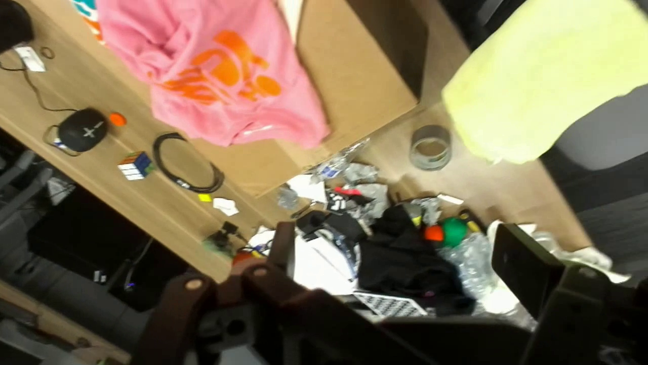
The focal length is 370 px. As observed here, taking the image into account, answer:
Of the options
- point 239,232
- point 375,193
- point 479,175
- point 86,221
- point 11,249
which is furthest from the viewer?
point 11,249

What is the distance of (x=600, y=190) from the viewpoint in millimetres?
1502

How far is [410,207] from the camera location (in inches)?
36.91

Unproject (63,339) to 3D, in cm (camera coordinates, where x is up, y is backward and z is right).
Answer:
(-102.9, -246.5, -174.1)

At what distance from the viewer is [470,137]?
0.40 meters

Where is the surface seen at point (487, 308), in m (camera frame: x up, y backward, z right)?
(-0.334, -0.998, 0.436)

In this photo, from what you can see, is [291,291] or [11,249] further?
[11,249]

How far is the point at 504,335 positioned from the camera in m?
0.09

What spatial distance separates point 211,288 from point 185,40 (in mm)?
402

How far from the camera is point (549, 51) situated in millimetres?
323

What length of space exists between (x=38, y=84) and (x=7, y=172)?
6.603 feet

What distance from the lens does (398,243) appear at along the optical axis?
925 millimetres

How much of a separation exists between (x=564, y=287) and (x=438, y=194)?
0.84 m

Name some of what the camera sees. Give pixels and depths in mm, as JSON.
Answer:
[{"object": "black speaker", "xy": [84, 129], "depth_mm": 969}]

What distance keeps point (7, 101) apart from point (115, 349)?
2.04 meters

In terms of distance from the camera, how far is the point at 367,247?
999mm

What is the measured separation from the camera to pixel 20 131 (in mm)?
1158

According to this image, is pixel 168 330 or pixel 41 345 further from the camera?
pixel 41 345
